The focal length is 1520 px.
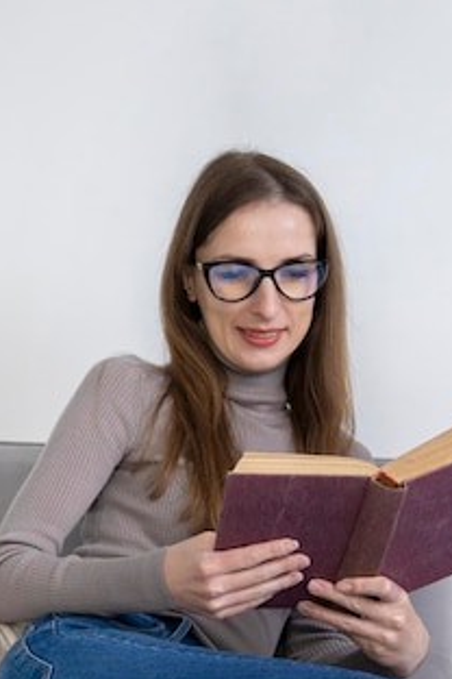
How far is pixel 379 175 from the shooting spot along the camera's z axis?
8.84ft

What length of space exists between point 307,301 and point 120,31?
0.91 m

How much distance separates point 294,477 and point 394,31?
52.5 inches

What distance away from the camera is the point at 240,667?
1679 mm

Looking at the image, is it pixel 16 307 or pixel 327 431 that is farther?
pixel 16 307

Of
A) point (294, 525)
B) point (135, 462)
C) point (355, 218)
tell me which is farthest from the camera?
point (355, 218)

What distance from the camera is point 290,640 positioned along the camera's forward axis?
2033 millimetres

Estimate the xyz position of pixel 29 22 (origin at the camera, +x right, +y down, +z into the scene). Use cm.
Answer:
(-36, -57, 280)

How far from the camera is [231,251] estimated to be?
206 centimetres

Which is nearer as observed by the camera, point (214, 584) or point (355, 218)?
point (214, 584)

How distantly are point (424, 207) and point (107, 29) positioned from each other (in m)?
0.66

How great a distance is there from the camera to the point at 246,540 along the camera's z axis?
1663 mm

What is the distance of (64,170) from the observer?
9.09 ft

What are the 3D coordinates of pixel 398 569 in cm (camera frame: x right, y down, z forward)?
(20, 27, 175)

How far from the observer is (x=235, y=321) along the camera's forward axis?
6.77 ft

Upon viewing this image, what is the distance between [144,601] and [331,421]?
0.48 m

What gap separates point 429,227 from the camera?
268 centimetres

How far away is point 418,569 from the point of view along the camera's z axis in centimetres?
178

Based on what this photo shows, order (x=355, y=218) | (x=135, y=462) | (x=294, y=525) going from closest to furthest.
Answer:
(x=294, y=525)
(x=135, y=462)
(x=355, y=218)

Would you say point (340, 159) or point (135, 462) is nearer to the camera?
point (135, 462)

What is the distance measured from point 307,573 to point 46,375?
3.68 ft

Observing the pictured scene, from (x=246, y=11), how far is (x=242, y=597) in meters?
1.36

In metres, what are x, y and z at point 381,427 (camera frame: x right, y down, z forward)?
(0.27, 0.16, 2.68)
